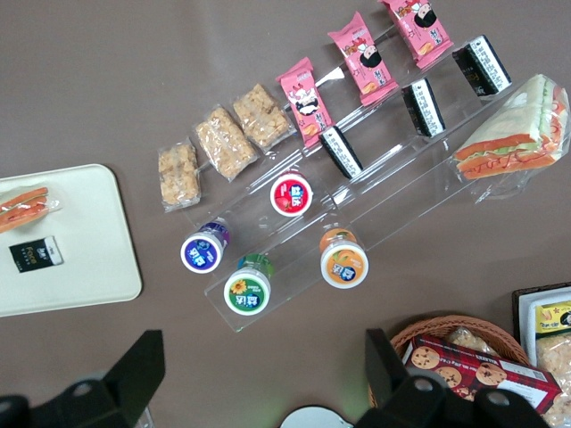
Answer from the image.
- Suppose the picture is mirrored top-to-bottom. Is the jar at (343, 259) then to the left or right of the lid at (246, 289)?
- Right.
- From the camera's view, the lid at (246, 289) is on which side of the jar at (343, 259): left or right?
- Left.
